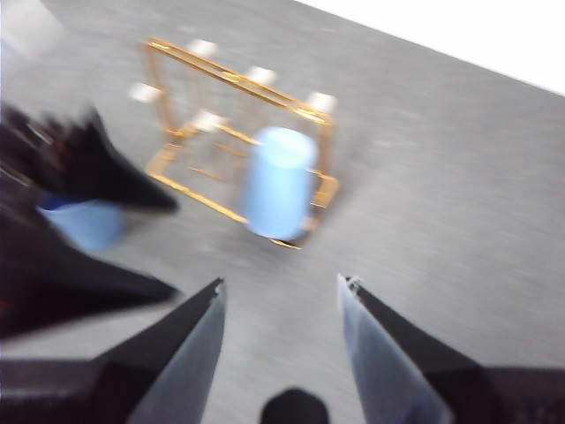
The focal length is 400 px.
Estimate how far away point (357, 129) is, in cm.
61.4
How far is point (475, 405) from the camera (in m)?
0.06
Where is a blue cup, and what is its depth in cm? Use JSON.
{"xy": [279, 185], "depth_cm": 39.5}
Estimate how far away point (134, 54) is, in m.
0.67
